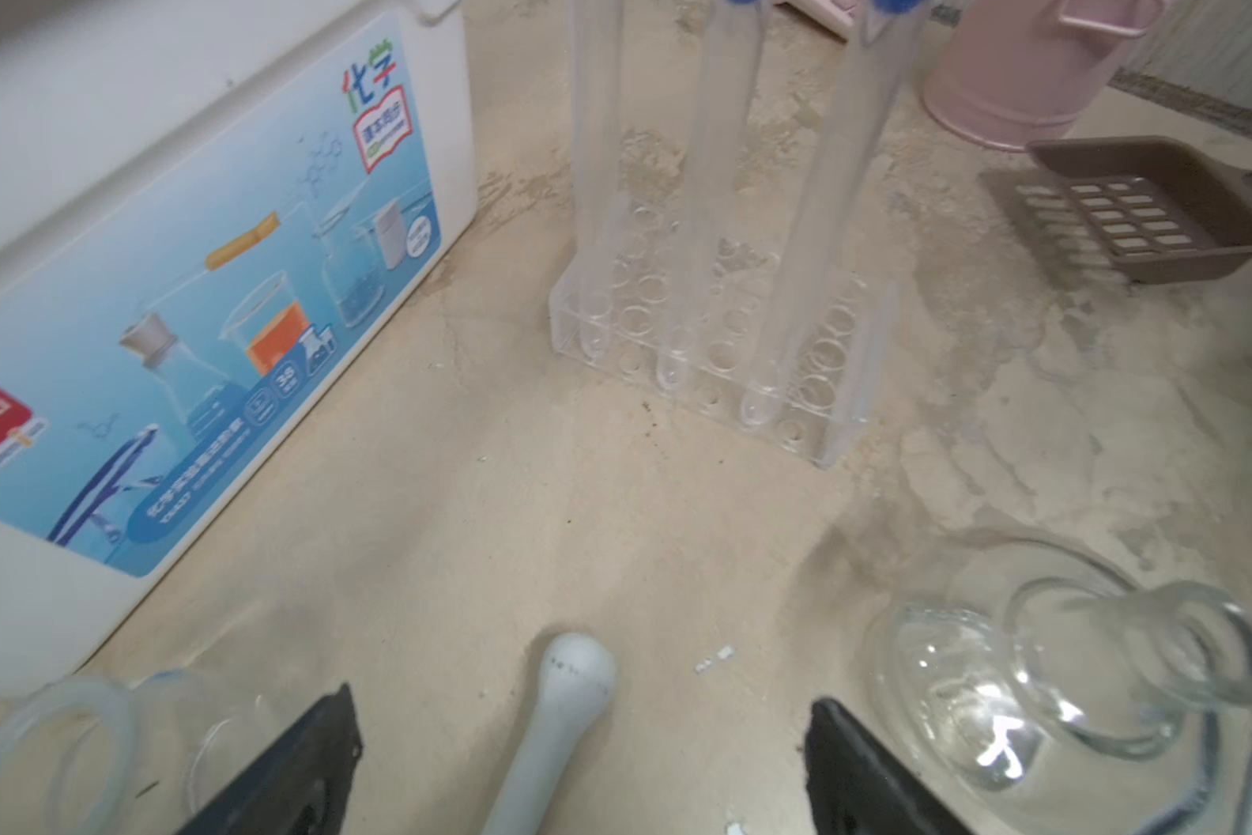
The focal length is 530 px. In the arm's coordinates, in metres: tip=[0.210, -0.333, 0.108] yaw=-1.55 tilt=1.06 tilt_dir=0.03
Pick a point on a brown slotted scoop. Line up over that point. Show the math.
Brown slotted scoop: at (1159, 209)
Going straight down, the gripper lands at: (580, 767)
Offset right in the image ≈ 0.335 m
Offset up in the image ≈ 0.250 m
Image right, in the arm's axes = (cos(yaw), sin(yaw)) = (cos(-1.55), sin(-1.55)) = (0.021, -1.000)
Image up, in the arm's axes = (-sin(yaw), cos(yaw)) = (1.000, 0.021)
Move = offset right × image right + offset up × image up = 0.335 × (0.021, -1.000) + 0.250 × (1.000, 0.021) = (0.257, -0.330) m
New position = tip + move = (0.210, -0.333) + (0.257, -0.330) = (0.467, -0.663) m
Length of the move = √(0.257² + (-0.330)²) = 0.418 m
Lined up already (within 0.02 m)? 0.418 ≥ 0.02, so no
